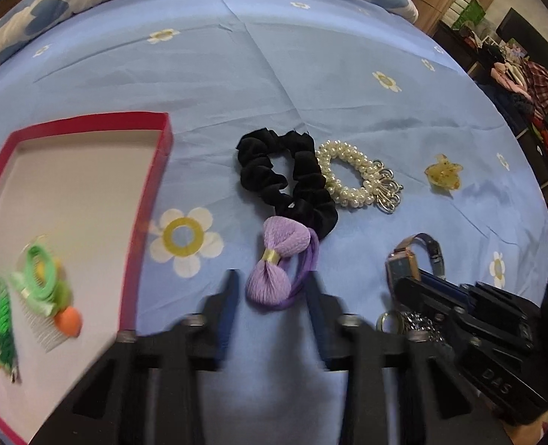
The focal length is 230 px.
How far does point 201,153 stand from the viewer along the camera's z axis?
0.160m

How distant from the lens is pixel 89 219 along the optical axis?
0.124 metres

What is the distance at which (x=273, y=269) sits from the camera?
118 mm

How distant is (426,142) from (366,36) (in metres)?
0.317

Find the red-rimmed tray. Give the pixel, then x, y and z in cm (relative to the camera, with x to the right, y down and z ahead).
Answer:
(148, 204), at (-7.6, -1.1, 12.5)

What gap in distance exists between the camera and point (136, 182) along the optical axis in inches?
5.56

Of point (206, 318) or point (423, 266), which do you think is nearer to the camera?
point (206, 318)

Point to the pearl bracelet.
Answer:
[353, 182]

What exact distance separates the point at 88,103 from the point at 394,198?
31.6 cm

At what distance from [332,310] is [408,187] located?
16.1 centimetres

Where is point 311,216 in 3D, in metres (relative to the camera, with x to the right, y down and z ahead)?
(0.023, -0.004, 0.140)

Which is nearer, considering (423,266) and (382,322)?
(382,322)

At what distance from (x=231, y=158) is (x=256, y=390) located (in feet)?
0.509

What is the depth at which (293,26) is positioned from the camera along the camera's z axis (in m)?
0.280

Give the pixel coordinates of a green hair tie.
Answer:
(39,272)

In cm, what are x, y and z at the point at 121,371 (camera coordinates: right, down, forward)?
(-4.8, 4.7, 4.9)

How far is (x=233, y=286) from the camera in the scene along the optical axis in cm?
10.7

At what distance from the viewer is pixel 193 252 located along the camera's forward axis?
132mm

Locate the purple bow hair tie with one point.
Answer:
(279, 268)

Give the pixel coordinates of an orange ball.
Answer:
[58, 324]

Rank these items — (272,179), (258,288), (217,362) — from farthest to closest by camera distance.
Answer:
(272,179) → (258,288) → (217,362)

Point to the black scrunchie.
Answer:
(286, 178)

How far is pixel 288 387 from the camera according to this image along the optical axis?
0.110m
